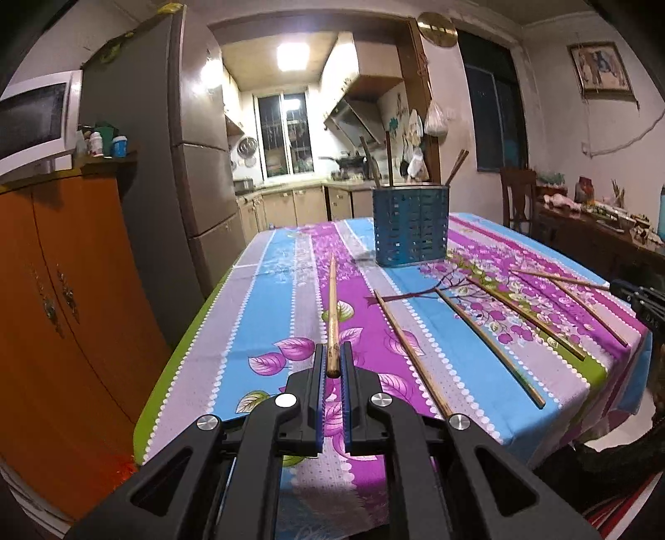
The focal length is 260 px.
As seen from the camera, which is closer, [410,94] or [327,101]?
[410,94]

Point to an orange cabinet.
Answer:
[62,299]

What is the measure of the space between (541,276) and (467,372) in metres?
0.310

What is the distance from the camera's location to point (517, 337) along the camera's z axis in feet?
0.778

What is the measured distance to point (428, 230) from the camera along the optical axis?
1.411ft

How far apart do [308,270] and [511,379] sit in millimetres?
380

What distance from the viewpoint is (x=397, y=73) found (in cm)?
143.2

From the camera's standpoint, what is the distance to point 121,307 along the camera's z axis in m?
0.619

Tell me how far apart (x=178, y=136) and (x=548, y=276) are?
1.111 m

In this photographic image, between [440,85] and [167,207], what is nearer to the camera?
[167,207]

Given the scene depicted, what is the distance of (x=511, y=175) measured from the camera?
157.9cm

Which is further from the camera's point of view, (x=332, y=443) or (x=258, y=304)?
(x=258, y=304)

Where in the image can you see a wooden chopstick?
[331, 308]

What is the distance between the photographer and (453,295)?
0.344 meters

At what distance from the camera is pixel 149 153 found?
670 millimetres

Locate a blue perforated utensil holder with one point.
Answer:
[410, 227]

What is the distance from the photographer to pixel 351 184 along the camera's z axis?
180.3 centimetres

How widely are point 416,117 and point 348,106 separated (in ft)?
3.023

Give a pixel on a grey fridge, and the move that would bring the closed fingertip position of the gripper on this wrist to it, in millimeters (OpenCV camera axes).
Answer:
[195,175], offset (-504, -436, 663)

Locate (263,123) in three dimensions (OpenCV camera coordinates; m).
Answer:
(-0.984, -2.293, 3.079)

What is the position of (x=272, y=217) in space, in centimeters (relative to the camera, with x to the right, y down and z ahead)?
(-76.2, -83.5, 314.2)
